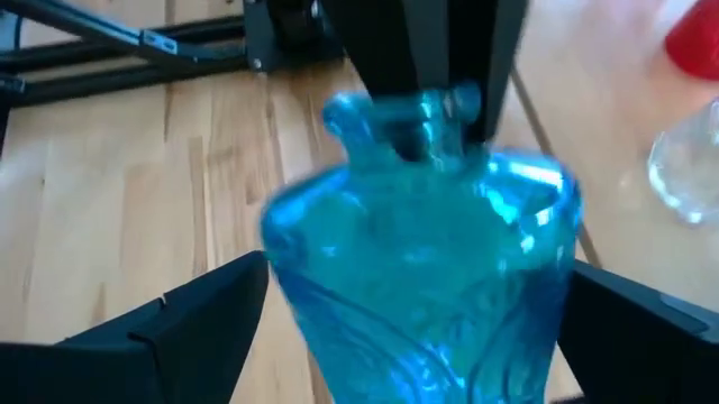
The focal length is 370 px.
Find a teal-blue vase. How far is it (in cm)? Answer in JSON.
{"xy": [418, 240], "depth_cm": 5.7}
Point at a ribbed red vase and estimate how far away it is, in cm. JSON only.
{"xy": [692, 38], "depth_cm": 25.3}
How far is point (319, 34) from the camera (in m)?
0.430
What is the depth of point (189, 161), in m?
0.410
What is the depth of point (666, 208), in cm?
22.9
